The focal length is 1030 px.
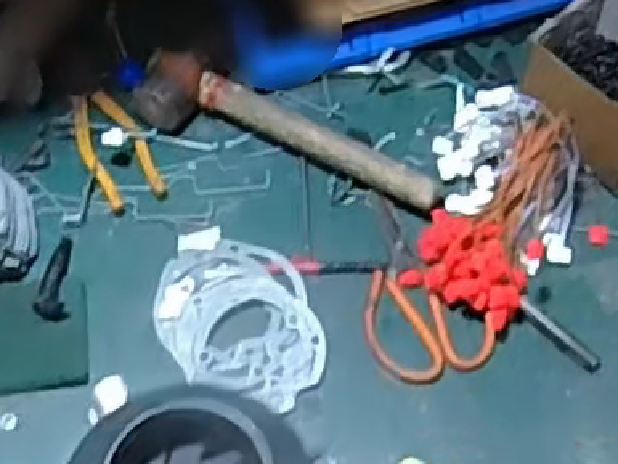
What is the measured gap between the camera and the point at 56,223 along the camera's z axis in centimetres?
84.9

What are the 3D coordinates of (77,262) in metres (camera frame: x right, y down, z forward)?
(-0.184, 0.023, 0.835)

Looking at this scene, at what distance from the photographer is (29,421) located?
2.565ft

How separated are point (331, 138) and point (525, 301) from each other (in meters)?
0.212

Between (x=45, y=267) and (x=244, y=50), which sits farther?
(x=244, y=50)

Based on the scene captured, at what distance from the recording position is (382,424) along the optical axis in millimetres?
785

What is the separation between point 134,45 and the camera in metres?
0.945

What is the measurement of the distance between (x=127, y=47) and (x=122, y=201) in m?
0.161

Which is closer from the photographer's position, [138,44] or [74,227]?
[74,227]

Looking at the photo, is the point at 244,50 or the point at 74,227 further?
the point at 244,50

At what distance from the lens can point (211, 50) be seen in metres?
0.984

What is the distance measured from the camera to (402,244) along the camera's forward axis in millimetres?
853

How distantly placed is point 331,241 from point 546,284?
7.13 inches

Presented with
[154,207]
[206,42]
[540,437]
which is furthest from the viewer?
[206,42]

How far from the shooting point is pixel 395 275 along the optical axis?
2.749ft

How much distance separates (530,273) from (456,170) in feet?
0.361

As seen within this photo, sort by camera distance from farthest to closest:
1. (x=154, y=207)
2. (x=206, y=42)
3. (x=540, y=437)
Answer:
(x=206, y=42) > (x=154, y=207) > (x=540, y=437)

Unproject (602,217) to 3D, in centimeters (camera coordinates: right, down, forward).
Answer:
(25.4, -1.3, 87.9)

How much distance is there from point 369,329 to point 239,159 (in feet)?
0.627

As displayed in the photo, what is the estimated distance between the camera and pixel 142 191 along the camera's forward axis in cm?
87.4

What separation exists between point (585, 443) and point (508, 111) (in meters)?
0.291

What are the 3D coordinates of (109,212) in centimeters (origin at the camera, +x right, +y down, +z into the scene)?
(-16.4, -1.7, 86.1)

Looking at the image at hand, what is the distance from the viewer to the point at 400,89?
3.122ft
